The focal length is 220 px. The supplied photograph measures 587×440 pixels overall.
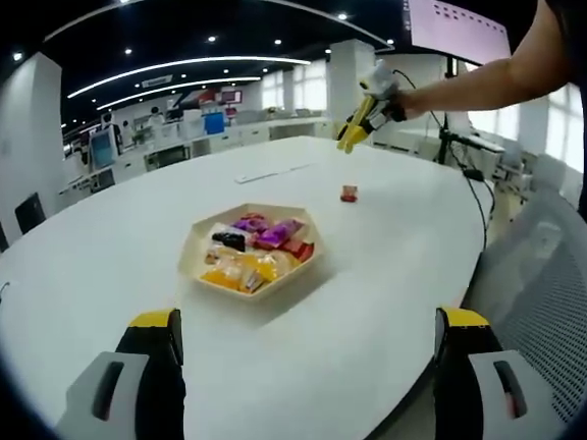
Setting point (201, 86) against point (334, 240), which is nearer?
point (334, 240)

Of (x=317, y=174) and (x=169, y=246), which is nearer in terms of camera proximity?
(x=169, y=246)

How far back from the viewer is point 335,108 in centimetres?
431.8

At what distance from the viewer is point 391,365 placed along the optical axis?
0.154 m

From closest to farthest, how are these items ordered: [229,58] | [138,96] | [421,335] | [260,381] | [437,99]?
1. [260,381]
2. [421,335]
3. [437,99]
4. [229,58]
5. [138,96]

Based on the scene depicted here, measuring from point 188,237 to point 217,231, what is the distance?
5.1 centimetres

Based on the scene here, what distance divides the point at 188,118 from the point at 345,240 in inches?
100.74

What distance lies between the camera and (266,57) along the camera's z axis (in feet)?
14.633

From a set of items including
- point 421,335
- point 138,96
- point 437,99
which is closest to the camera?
point 421,335

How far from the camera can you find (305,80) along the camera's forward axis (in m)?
5.274

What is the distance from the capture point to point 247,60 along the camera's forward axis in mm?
4751

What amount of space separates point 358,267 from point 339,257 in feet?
0.107

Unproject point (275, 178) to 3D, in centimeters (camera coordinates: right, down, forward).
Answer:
(-5.3, -12.1, 62.3)

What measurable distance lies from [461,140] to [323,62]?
18.266 feet

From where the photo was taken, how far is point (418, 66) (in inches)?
130.28

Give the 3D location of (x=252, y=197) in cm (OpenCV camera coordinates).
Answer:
(-10.0, -5.5, 51.3)

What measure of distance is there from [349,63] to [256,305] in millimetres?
4912

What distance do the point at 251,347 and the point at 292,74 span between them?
6.897m

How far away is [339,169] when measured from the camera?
682 millimetres

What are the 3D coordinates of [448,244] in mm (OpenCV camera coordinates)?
(270, 44, 303)

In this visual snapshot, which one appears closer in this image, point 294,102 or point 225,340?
point 225,340

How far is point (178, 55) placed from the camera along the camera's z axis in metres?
3.368

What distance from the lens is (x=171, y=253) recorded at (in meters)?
0.326
